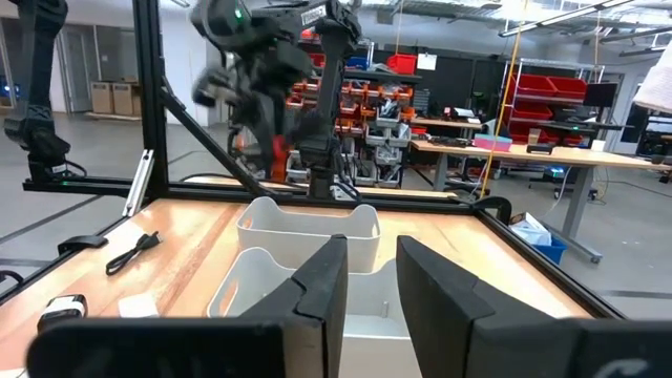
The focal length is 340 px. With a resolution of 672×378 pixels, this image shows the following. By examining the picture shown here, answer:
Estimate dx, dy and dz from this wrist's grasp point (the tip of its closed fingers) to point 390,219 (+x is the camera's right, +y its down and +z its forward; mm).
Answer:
(104, 46, 631)

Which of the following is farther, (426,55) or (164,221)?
(426,55)

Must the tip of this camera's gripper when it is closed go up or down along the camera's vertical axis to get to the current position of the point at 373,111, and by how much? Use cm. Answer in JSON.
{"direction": "up", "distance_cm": 55.3}

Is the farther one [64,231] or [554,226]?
[554,226]

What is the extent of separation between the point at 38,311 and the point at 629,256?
3.514 m

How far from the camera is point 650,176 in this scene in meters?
4.981

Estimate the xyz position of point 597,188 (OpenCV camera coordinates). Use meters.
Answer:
(3.295, -0.025, 4.246)

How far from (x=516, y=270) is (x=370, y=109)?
6.205 feet

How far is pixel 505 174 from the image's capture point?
4.227 meters

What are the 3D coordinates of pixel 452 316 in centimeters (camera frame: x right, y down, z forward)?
(2.1, 2.4, 6.3)

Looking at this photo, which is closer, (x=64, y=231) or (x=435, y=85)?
(x=64, y=231)

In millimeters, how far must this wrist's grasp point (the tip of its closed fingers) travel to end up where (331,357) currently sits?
44

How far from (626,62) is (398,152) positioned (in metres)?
4.230

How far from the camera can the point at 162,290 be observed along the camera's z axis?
0.436 m

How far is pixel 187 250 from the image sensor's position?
1.790 feet

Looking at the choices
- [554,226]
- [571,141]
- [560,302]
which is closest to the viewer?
[560,302]

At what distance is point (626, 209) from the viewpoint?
3.847 metres

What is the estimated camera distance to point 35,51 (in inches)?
25.20

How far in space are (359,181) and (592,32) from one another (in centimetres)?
440.0

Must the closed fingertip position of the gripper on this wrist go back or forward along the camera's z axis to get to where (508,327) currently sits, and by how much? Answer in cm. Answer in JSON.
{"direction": "back", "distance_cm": 6.0}

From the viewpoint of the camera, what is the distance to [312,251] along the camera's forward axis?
0.482 m

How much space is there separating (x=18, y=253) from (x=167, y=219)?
88.07 inches

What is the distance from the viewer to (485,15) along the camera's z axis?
443.9cm

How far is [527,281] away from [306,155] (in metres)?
0.465

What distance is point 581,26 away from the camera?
175.22 inches

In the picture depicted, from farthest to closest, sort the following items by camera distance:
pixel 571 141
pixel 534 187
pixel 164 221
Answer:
1. pixel 534 187
2. pixel 571 141
3. pixel 164 221

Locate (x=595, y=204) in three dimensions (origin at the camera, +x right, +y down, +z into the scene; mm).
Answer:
(3039, 163, 3949)
